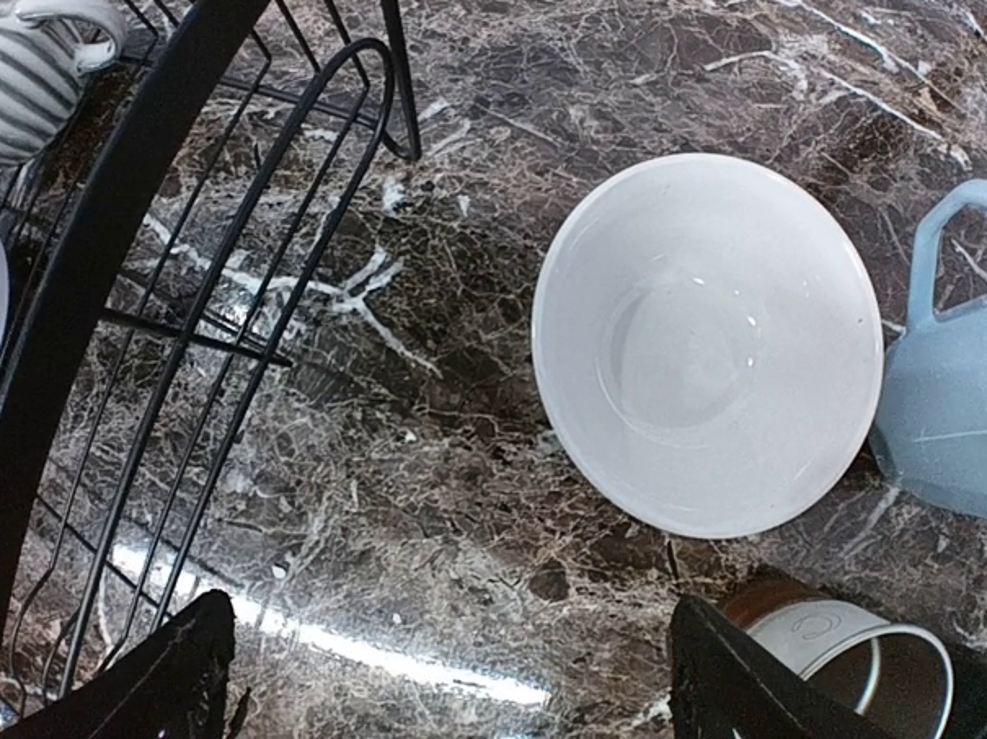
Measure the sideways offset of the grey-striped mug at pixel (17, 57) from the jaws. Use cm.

left: 19.6 cm

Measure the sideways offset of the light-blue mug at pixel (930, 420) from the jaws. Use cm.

right: 15.9 cm

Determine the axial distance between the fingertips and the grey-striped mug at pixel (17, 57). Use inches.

approx. 6.0 in

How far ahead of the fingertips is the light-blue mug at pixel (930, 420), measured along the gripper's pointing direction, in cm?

approx. 5.3 cm

